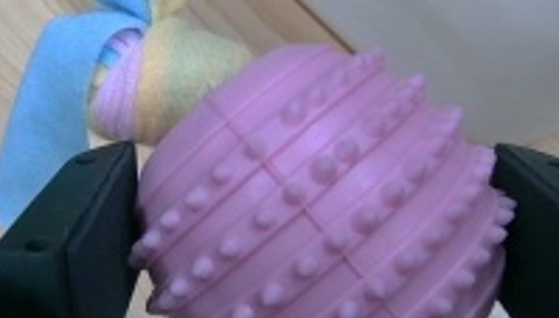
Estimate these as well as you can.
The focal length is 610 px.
- From this vantage point, how far off is the spot at (x=448, y=282) (centimetres)?
- 7.9 cm
- Could you work out the distance between the spot at (x=349, y=198) and the pink studded rubber ball located at (x=318, y=249) (centimetres)?
- 0.7 cm
- So how far away from us is the spot at (x=172, y=254) in this picture (centimetres)?
- 8.4 cm
- Would the spot at (x=495, y=246) be more than 3 cm from the camera in this shot? Yes or no?
- yes
- From where the camera stands, is the spot at (x=521, y=68) or the spot at (x=349, y=68) closer?
- the spot at (x=349, y=68)
